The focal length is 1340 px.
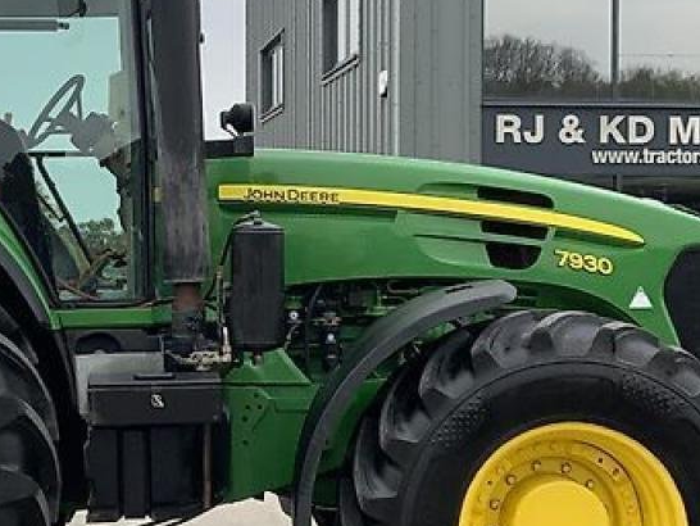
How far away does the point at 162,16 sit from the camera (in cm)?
398

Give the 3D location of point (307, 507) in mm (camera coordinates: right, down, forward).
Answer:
(-131, 740, 4064)

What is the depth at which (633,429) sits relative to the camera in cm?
408

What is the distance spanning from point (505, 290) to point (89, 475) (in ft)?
4.68

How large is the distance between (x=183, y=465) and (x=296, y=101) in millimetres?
14327

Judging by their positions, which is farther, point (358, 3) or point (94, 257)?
point (358, 3)

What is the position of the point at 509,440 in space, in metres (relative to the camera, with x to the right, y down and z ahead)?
(0.47, 0.52, 4.03)

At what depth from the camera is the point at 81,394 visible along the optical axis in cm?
418

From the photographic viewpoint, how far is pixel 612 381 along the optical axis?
405cm

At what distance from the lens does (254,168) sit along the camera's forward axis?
4576mm

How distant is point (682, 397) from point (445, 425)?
28.3 inches

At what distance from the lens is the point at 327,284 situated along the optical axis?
15.2ft

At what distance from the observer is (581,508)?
410cm

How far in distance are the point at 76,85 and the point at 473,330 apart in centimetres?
149

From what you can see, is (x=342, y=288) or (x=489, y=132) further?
(x=489, y=132)

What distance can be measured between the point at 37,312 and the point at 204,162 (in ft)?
2.27

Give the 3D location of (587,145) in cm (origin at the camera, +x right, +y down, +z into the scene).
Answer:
(224, -111, 1306)

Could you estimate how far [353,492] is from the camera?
411 centimetres

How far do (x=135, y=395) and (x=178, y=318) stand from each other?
0.89ft

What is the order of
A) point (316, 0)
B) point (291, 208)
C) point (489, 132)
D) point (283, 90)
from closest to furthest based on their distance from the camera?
point (291, 208) < point (489, 132) < point (316, 0) < point (283, 90)

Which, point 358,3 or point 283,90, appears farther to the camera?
point 283,90

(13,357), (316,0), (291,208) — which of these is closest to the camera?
(13,357)

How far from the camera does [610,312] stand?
193 inches
